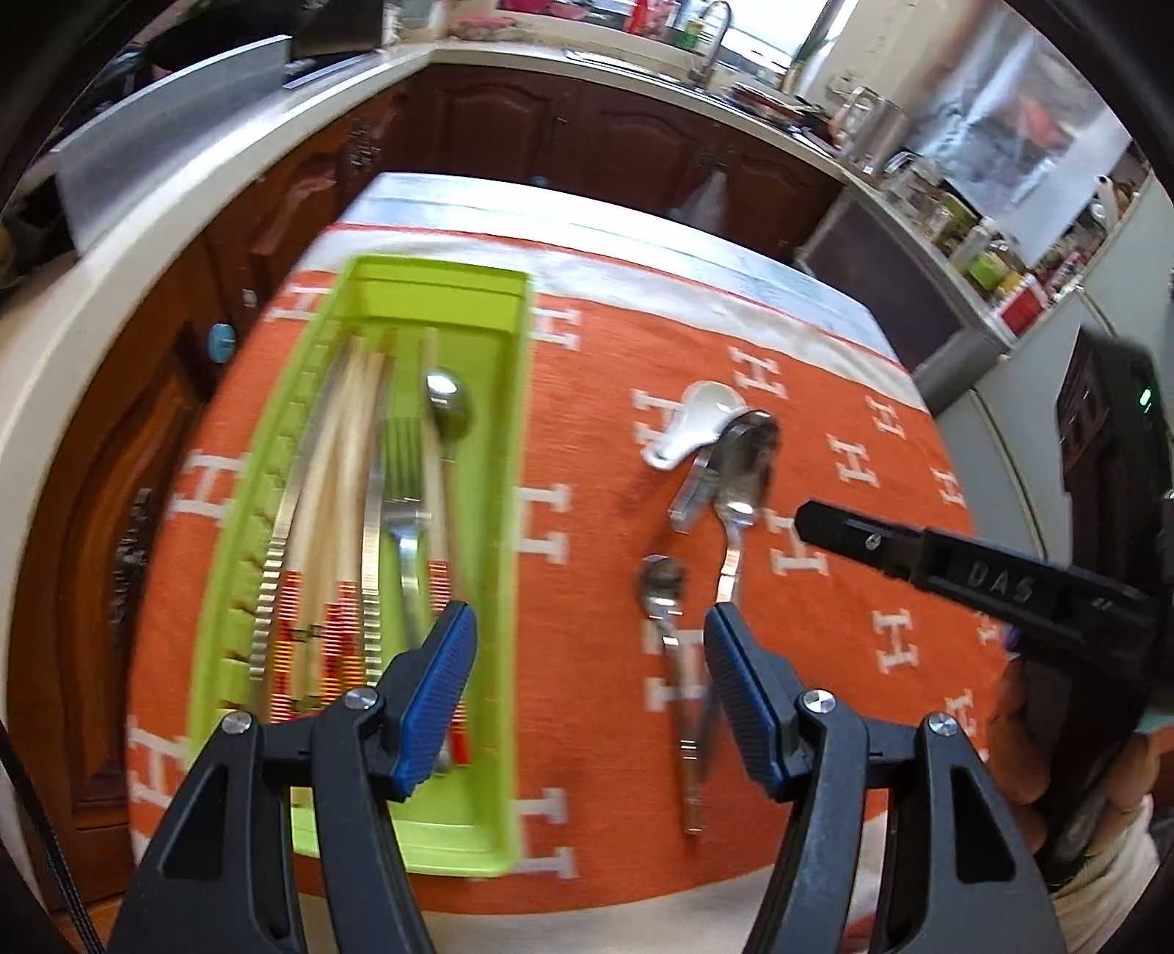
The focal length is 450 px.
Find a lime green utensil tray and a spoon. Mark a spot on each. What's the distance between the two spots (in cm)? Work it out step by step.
Lime green utensil tray: at (458, 826), depth ≈ 14.5 cm
Spoon: at (706, 409), depth ≈ 28.5 cm
Gap across the image ≈ 23.4 cm
Depth gap = 28.5 − 14.5 = 14.0 cm
Distance = √(gap across the image² + depth gap²) = √(23.4² + 14.0²) = 27.3 cm
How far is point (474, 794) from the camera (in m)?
0.154
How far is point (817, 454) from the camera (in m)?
0.315
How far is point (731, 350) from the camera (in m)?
0.342
